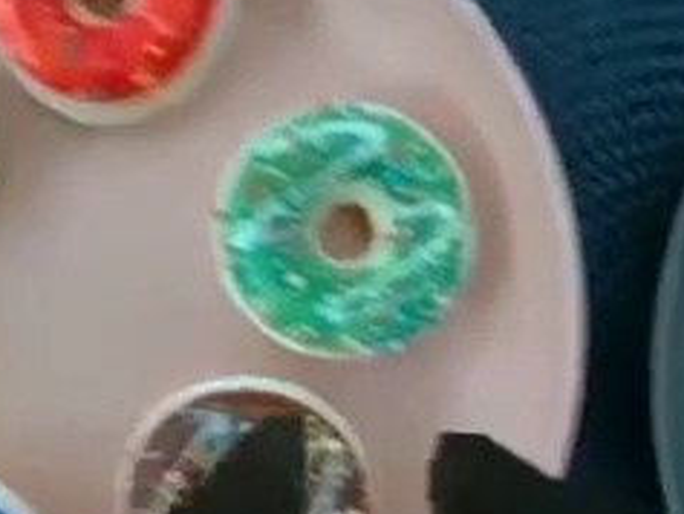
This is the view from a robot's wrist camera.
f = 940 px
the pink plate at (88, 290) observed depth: 18 cm
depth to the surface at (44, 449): 18 cm
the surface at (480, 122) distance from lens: 18 cm
